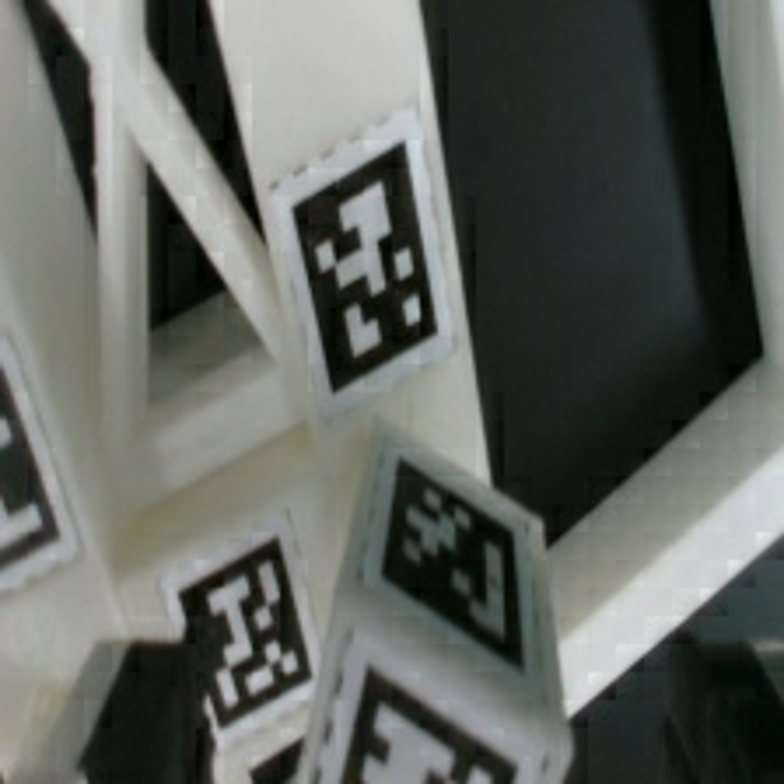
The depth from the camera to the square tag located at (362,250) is 9.6 cm.
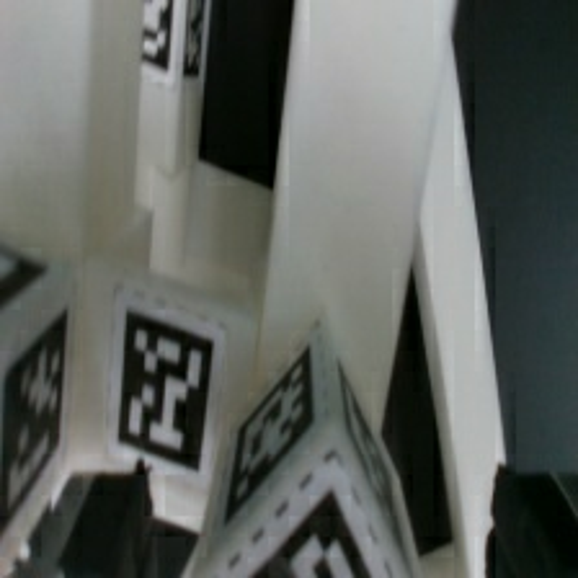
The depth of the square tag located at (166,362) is 9.6 cm.
